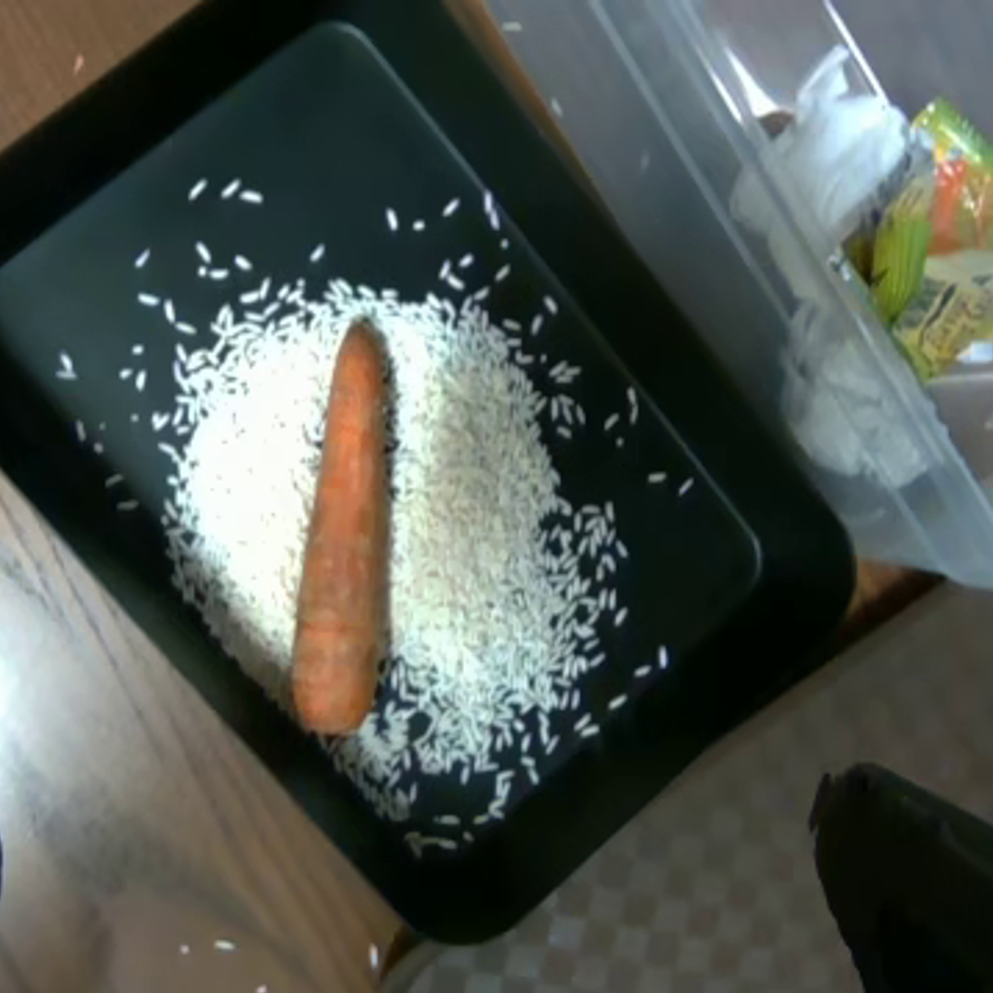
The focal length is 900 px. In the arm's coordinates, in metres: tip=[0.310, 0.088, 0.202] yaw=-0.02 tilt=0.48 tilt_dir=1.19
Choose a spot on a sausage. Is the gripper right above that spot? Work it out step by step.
Sausage: at (342, 528)
Going straight down, the gripper lands at: (282, 595)
Error right in the picture: about 0.018 m
Error up in the picture: about 0.022 m
Picture right, in the arm's axes = (cos(yaw), sin(yaw)) = (cos(-0.02), sin(-0.02)) = (1.000, -0.020)
Picture up, in the arm's axes = (-sin(yaw), cos(yaw)) = (0.020, 1.000)
Move = error right * picture right + error up * picture up = 0.018 * (1.000, -0.020) + 0.022 * (0.020, 1.000) = (0.018, 0.022) m
Goal = tip + move = (0.310, 0.088) + (0.018, 0.022) = (0.328, 0.110) m
Length of the move = sqrt(0.018^2 + 0.022^2) = 0.028 m
Lined up (within 0.02 m)? 0.028 >= 0.02, so no
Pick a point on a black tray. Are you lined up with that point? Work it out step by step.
Black tray: at (62, 209)
Going straight down, the gripper lands at: (282, 595)
Error right in the picture: about -0.071 m
Error up in the picture: about 0.123 m
Picture right, in the arm's axes = (cos(yaw), sin(yaw)) = (cos(-0.02), sin(-0.02)) = (1.000, -0.020)
Picture up, in the arm's axes = (-sin(yaw), cos(yaw)) = (0.020, 1.000)
Move = error right * picture right + error up * picture up = -0.071 * (1.000, -0.020) + 0.123 * (0.020, 1.000) = (-0.069, 0.124) m
Goal = tip + move = (0.310, 0.088) + (-0.069, 0.124) = (0.241, 0.212) m
Length of the move = sqrt((-0.069)^2 + 0.124^2) = 0.142 m
Lined up (within 0.02 m)? 0.142 >= 0.02, so no
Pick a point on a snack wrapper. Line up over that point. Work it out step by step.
Snack wrapper: at (950, 237)
Going straight down, the gripper lands at: (282, 595)
Error right in the picture: about 0.199 m
Error up in the picture: about 0.115 m
Picture right, in the arm's axes = (cos(yaw), sin(yaw)) = (cos(-0.02), sin(-0.02)) = (1.000, -0.020)
Picture up, in the arm's axes = (-sin(yaw), cos(yaw)) = (0.020, 1.000)
Move = error right * picture right + error up * picture up = 0.199 * (1.000, -0.020) + 0.115 * (0.020, 1.000) = (0.201, 0.111) m
Goal = tip + move = (0.310, 0.088) + (0.201, 0.111) = (0.511, 0.199) m
Length of the move = sqrt(0.201^2 + 0.111^2) = 0.230 m
Lined up before the move (within 0.02 m)? 0.230 >= 0.02, so no
